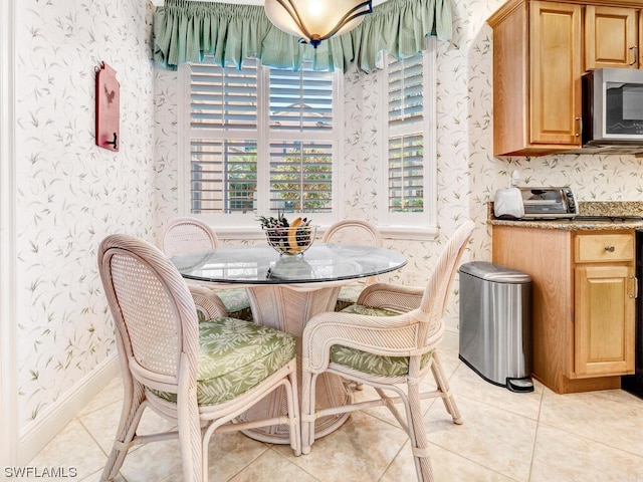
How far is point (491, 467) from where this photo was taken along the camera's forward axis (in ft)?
4.35

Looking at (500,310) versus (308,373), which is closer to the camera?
(308,373)

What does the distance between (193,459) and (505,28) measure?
293 centimetres

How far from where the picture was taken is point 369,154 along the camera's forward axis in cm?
302

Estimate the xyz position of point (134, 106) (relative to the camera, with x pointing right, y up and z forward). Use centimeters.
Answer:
(-136, 97, 246)

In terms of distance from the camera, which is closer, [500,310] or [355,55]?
[500,310]

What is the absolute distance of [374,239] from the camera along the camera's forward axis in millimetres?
2377

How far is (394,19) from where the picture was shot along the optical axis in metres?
2.66

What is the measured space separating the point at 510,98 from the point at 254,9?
6.99ft

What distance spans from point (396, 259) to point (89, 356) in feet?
5.79

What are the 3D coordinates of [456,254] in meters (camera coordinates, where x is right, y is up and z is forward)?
(0.44, -0.04, 1.10)

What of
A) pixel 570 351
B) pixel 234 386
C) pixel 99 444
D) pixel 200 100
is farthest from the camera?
pixel 200 100

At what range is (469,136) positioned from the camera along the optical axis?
2.47m

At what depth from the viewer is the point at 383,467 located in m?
1.33

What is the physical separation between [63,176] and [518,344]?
8.58 ft

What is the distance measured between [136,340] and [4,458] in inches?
34.0

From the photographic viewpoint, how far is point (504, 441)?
149cm

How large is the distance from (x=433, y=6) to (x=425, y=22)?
0.39 feet

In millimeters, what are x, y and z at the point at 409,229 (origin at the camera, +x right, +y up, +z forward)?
(713, 94, 2738)

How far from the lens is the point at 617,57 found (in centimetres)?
217

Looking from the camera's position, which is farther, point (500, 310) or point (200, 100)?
point (200, 100)

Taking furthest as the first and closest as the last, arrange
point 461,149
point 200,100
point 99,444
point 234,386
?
point 200,100 → point 461,149 → point 99,444 → point 234,386

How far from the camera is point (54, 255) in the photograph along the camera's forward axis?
1601 millimetres
